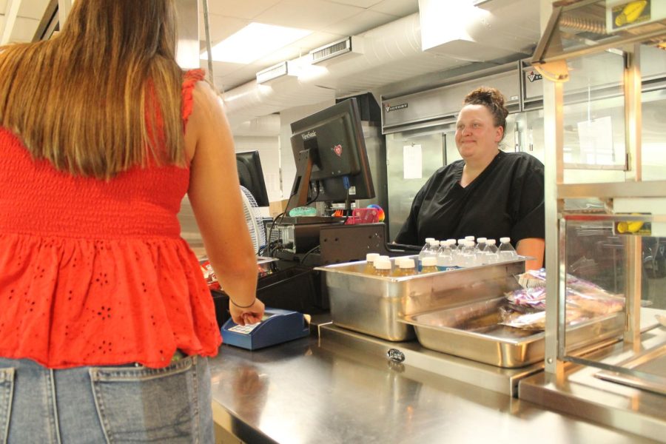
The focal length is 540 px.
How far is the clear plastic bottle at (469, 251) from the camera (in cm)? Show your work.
Opposite edges: (467, 238), (466, 267)
Actual span: about 8.7 cm
Span in pixels = sqrt((467 - 466)^2 + (267 - 238)^2) = 29 px
Distance from the camera = focal length * actual span / span in pixels = 540 * 8.7 / 29 = 162.0 cm
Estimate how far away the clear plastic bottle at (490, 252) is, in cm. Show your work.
Opposite edges: (490, 239), (490, 263)
Actual span: about 7.6 cm
Span in pixels = 263 - 239 = 24 px
Distance from the camera = focal length * actual span / span in pixels = 540 * 7.6 / 24 = 171.0 cm
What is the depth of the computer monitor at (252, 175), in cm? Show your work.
Opposite edges: (247, 151), (258, 206)
Actual span: about 35.1 cm
Span in pixels = sqrt((258 - 247)^2 + (206 - 151)^2) = 56 px
Distance from the camera = focal length * actual span / span in pixels = 540 * 35.1 / 56 = 338.5 cm
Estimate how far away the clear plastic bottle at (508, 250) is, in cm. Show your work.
Opposite edges: (507, 237), (507, 260)
Actual span: about 7.2 cm
Span in pixels = 260 - 237 = 23 px
Distance from the camera = focal length * actual span / span in pixels = 540 * 7.2 / 23 = 169.0 cm
